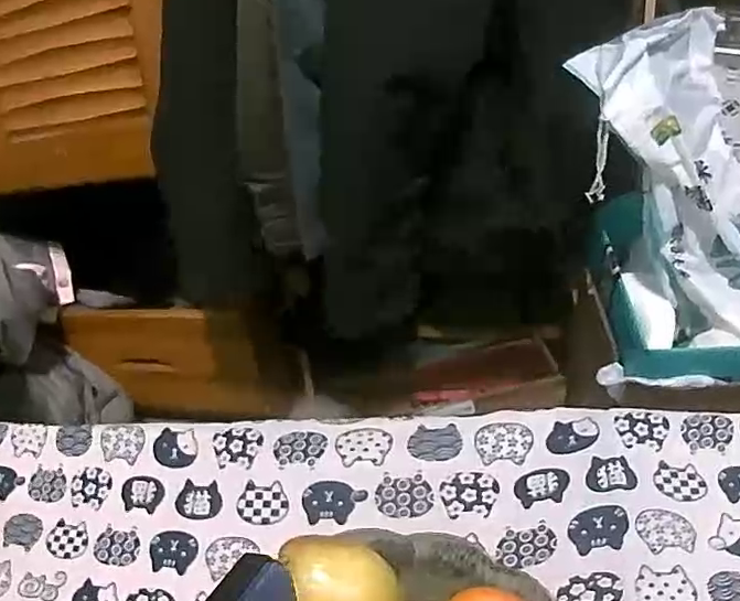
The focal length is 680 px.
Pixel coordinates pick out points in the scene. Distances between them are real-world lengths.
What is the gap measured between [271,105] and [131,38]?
0.744 feet

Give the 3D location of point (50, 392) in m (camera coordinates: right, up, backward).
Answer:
(-0.468, -0.114, -0.891)

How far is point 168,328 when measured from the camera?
0.941 meters

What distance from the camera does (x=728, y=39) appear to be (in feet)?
2.576

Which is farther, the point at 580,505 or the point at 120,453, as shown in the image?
the point at 120,453

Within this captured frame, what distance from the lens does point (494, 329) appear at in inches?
35.00

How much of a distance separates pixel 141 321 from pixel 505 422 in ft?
2.082

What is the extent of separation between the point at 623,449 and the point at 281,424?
26.0 centimetres

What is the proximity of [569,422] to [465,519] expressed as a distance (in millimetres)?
107

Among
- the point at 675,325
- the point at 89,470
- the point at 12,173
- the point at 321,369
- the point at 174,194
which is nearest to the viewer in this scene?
the point at 89,470

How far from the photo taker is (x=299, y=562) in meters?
0.365

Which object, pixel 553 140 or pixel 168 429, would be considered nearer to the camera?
pixel 168 429

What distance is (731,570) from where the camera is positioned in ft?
1.199

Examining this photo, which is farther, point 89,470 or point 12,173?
point 12,173

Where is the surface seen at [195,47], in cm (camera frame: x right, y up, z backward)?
(-18.4, 24.6, -62.6)

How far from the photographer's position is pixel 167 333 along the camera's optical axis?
95.0 cm

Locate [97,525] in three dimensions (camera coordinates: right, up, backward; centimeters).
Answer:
(-22.5, -16.5, -48.6)

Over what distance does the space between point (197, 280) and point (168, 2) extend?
303mm

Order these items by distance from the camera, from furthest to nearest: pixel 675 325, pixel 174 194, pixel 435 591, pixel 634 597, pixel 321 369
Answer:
pixel 321 369
pixel 174 194
pixel 675 325
pixel 435 591
pixel 634 597

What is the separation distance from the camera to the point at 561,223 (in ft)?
2.266

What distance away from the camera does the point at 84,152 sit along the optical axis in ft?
2.613

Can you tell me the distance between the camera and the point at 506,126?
2.193ft

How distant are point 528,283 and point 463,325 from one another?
16.8 centimetres
